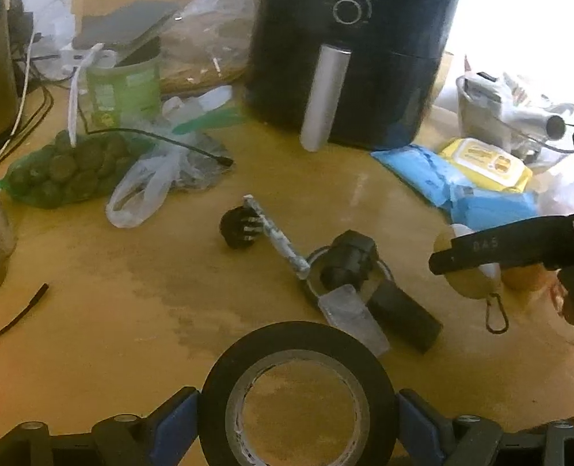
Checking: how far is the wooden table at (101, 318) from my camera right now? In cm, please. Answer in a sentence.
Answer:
The range from the camera to the wooden table at (101, 318) is 32.9 centimetres.
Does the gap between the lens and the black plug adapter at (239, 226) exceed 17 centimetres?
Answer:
Yes.
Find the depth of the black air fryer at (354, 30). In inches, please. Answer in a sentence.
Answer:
Relative to the camera, the black air fryer at (354, 30) sits at a depth of 17.8 inches.
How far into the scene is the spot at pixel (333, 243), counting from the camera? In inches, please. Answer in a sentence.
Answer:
Relative to the camera, the spot at pixel (333, 243) sits at a depth of 15.6 inches.
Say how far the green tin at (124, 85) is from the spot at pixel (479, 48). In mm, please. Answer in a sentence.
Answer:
The Euclidean distance from the green tin at (124, 85) to the spot at pixel (479, 48) measures 625 millimetres.
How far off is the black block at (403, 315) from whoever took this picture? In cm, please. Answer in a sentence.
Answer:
From the viewpoint of this photo, the black block at (403, 315) is 34.9 centimetres away.
